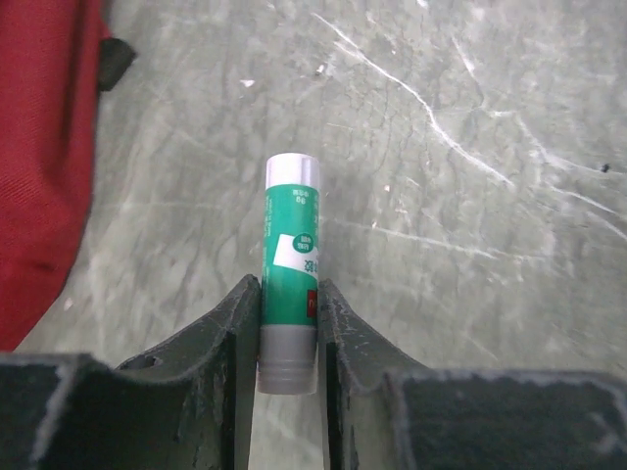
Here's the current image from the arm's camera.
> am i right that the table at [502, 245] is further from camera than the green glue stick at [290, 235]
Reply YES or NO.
YES
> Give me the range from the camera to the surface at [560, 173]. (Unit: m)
The camera sees the surface at [560, 173] at a depth of 0.185m.
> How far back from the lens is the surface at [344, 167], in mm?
The surface at [344, 167] lies at roughly 194mm from the camera.
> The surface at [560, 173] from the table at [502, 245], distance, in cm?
The actual distance between the surface at [560, 173] and the table at [502, 245] is close to 4.3cm.
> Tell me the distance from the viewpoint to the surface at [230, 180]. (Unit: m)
From where the picture was taken, the surface at [230, 180] is about 0.197m away.
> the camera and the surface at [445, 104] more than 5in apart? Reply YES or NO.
YES
